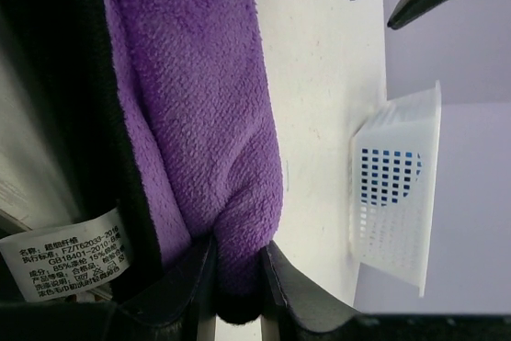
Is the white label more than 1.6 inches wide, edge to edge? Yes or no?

no

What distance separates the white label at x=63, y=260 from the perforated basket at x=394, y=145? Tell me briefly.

Straight line: 17.0 inches.

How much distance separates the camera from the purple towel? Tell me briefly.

I'd estimate 4.2 inches.

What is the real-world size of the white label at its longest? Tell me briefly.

I'd say 1.2 inches.

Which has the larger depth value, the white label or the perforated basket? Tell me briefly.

The farther one is the perforated basket.

